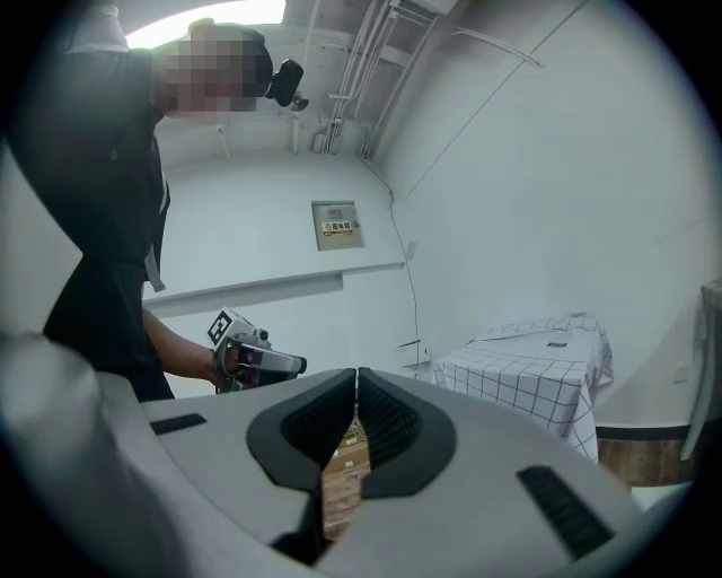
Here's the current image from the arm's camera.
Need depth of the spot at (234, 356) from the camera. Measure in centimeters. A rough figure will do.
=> The camera is 22cm from the spot at (234, 356).
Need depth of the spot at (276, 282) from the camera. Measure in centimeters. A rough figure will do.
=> The camera is 148cm from the spot at (276, 282).
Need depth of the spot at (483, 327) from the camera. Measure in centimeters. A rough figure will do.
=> The camera is 109cm from the spot at (483, 327).
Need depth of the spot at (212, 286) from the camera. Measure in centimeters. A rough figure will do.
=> The camera is 115cm from the spot at (212, 286).
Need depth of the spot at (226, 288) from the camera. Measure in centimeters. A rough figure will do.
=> The camera is 126cm from the spot at (226, 288).
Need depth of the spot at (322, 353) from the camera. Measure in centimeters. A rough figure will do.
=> The camera is 146cm from the spot at (322, 353).
